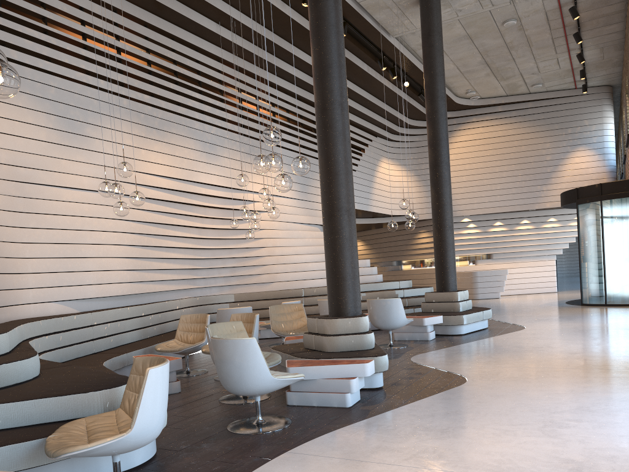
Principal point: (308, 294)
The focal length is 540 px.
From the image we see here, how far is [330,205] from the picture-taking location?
5939 mm

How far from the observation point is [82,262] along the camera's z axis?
7.08 m

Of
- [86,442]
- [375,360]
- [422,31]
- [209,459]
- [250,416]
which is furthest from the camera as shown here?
[422,31]

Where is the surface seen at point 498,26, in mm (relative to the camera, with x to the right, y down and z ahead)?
(4032, -5674, 11476)

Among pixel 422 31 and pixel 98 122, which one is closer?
pixel 98 122

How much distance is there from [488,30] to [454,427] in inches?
413

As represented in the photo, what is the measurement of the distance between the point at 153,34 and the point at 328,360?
6.34 meters

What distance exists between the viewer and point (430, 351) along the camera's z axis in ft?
25.2

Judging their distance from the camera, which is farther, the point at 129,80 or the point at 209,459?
the point at 129,80

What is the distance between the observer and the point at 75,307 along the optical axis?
7.03m

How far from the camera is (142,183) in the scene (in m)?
8.08

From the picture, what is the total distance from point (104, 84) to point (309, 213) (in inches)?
232

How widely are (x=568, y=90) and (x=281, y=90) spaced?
9.52 m

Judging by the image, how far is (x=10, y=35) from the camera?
6359 millimetres

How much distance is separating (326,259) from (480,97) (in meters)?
12.7

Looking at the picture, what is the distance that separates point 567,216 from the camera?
17.5 m

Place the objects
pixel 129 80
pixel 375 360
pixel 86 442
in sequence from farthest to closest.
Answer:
pixel 129 80
pixel 375 360
pixel 86 442

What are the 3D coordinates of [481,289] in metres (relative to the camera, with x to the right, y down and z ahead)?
(5.52, -0.15, 17.28)

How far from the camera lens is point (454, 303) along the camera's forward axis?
9.52 metres

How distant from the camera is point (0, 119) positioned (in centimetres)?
621

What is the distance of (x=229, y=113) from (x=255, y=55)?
1.23m

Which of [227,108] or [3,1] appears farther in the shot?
[227,108]

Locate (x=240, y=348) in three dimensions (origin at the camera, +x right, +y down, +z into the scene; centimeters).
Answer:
(-51, 41, 411)
